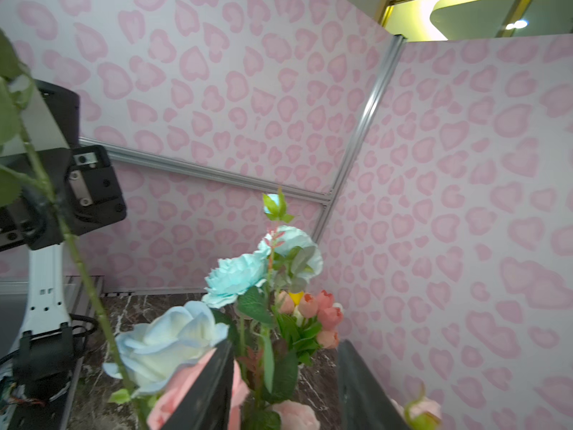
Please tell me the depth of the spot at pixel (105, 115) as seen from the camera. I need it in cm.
It's about 57.6 centimetres away.

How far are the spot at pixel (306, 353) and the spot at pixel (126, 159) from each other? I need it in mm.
Roughly 599 millimetres in a straight line.

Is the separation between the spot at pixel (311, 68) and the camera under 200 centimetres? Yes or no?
yes

